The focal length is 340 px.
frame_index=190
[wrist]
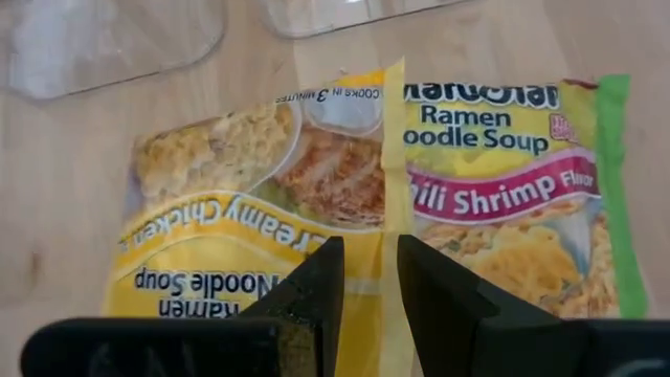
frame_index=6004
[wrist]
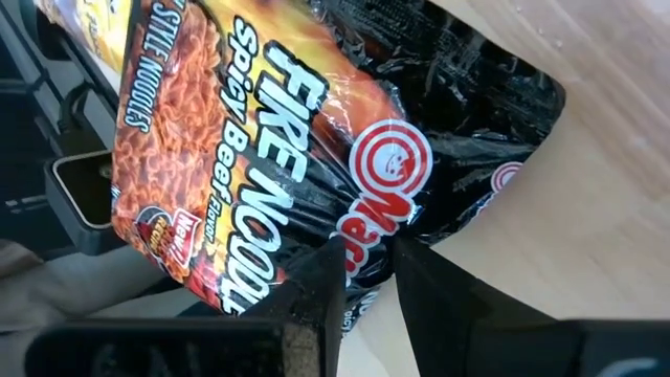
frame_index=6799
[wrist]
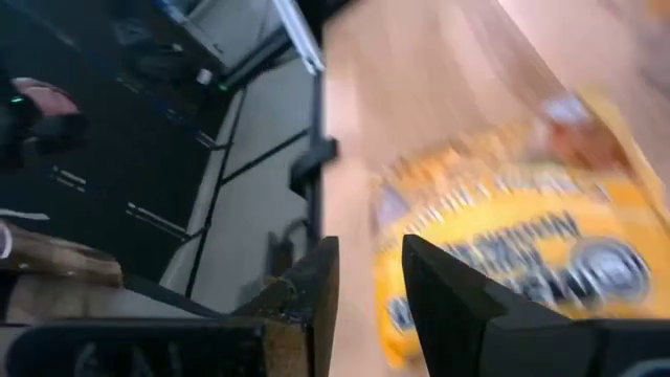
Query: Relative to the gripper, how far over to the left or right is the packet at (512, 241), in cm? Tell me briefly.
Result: 6.3 cm to the right, more or less.
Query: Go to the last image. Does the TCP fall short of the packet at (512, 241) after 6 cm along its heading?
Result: nope
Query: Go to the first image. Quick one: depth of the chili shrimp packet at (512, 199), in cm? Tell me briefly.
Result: Depth: 12.7 cm.
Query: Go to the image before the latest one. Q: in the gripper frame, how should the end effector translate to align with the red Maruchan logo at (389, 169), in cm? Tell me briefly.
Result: Roughly 0.4 cm to the right and 2.8 cm up.
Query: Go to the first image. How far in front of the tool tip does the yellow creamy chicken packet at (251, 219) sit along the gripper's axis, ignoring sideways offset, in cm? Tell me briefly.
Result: About 1.5 cm along the axis.
